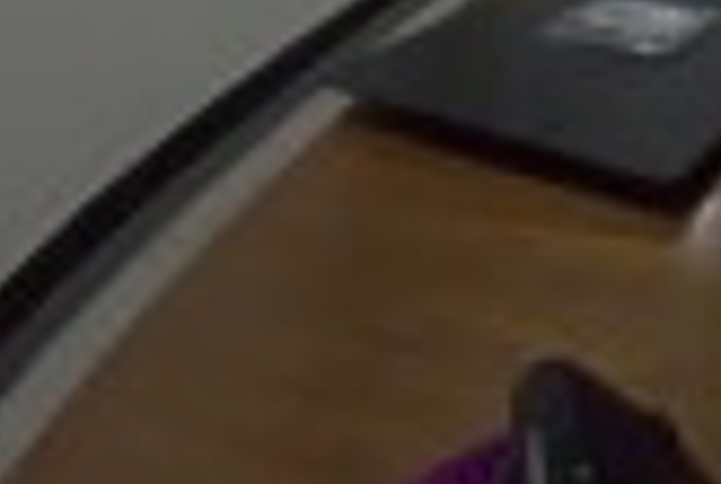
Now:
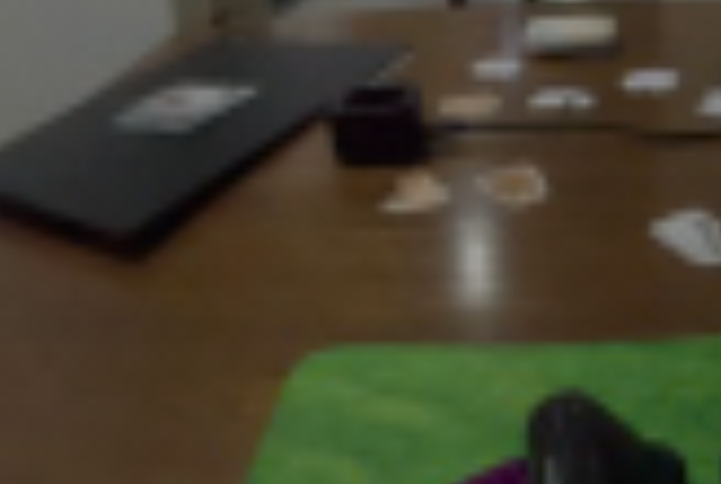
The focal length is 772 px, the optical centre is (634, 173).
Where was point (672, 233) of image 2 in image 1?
out of view
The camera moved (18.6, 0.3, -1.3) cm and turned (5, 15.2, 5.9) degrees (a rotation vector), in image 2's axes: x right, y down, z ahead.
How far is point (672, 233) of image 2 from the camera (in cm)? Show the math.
Same point in image 1: out of view, so can't triangulate
Depth ≈ 35.1 cm
